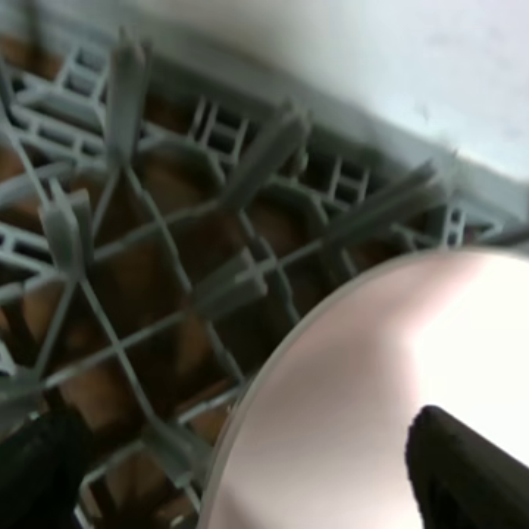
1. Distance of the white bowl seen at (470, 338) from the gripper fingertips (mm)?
71
